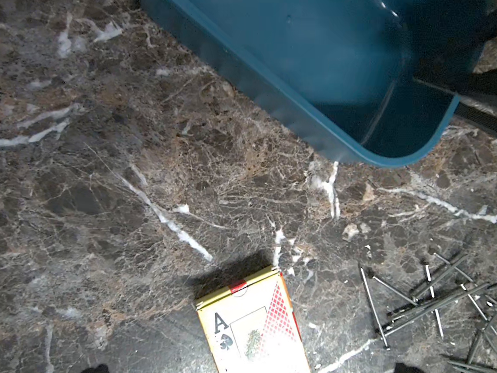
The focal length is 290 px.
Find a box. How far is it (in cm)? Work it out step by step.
Location: (246, 315)
Edges: (217, 367), (301, 338)
Apparent size = √((301 - 217)² + (367 - 338)²) = 89 px
Real size ≈ 6.5 cm
Depth = focal length × real size / apparent size = 290 × 6.5 / 89 = 21.2 cm
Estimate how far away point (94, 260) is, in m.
0.202
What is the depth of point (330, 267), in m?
0.252
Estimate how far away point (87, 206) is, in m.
0.200
